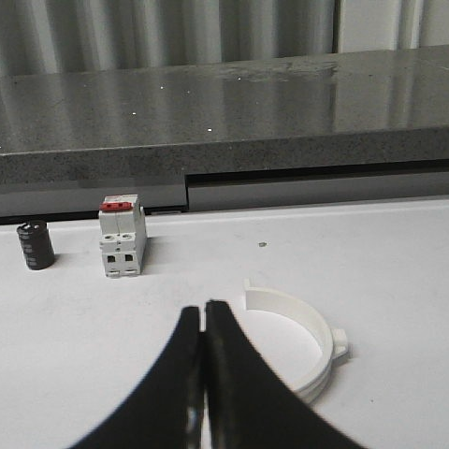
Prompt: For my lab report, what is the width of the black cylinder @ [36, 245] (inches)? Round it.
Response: Around 1 in across.

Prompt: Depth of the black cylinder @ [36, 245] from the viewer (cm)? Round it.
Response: 48 cm from the camera.

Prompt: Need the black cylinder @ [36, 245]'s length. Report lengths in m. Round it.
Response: That's around 0.05 m.

